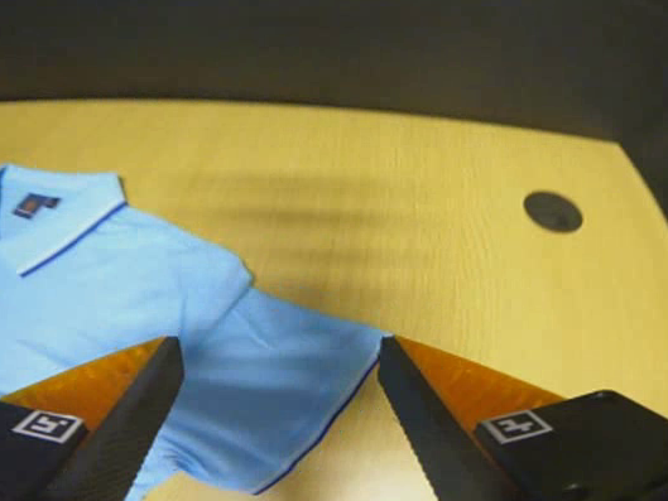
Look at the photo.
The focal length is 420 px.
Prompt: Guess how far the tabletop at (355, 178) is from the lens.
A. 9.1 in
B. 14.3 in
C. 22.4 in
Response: B

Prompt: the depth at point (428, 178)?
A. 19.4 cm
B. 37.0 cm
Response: B

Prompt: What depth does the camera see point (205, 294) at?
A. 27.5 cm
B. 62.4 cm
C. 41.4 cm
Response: A

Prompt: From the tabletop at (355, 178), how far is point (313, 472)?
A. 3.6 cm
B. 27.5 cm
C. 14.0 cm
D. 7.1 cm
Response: B

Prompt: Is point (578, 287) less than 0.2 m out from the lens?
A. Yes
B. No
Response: B

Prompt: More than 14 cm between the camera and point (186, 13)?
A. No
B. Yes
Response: B

